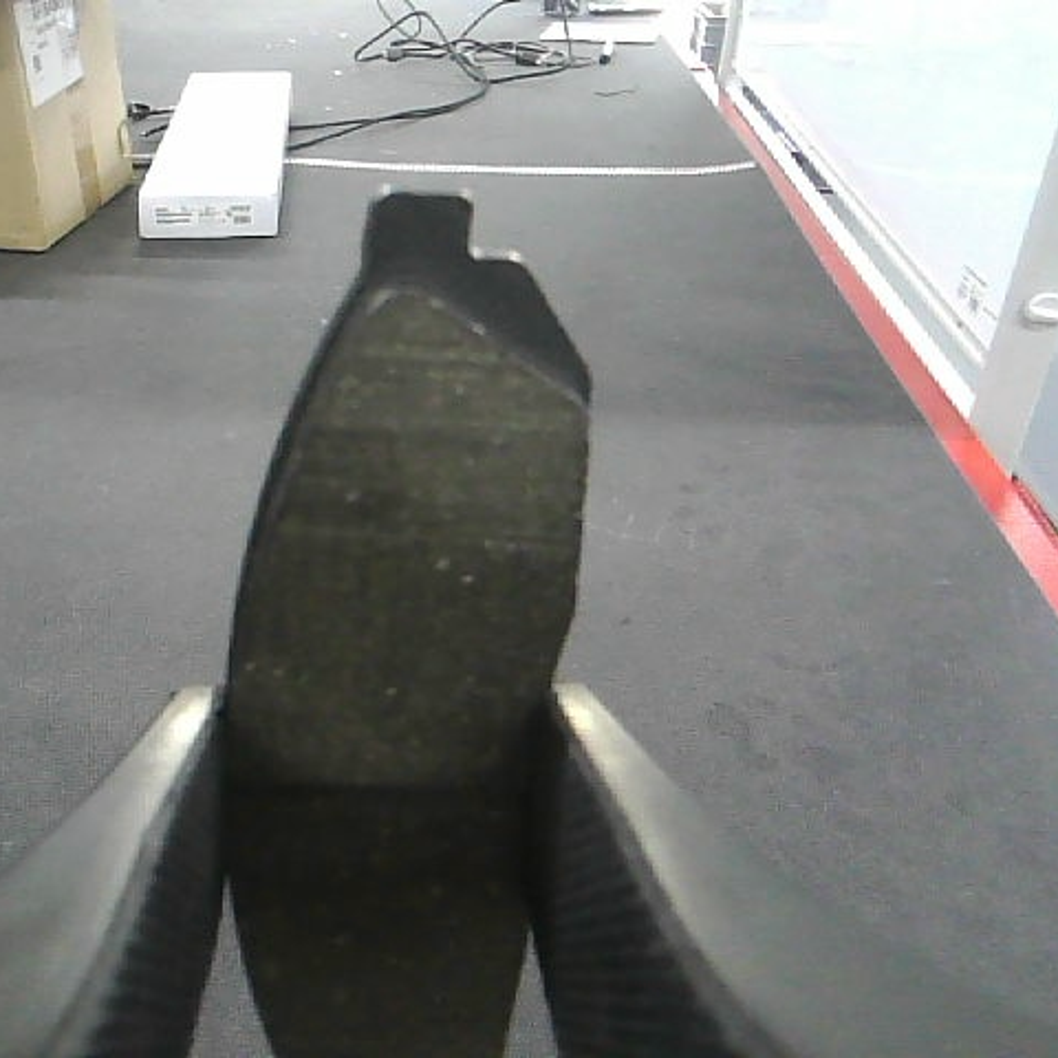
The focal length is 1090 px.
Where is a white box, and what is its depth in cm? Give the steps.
Position in the image: (210, 186)
Edges: (157, 154), (283, 154)
Apparent size = 283 - 157 = 126 px
Actual size ≈ 13.6 cm
Distance = focal length · actual size / apparent size = 1090 · 13.6 / 126 = 117.7 cm
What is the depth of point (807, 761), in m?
0.496
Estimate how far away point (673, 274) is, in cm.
101.3
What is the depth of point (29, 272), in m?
1.026
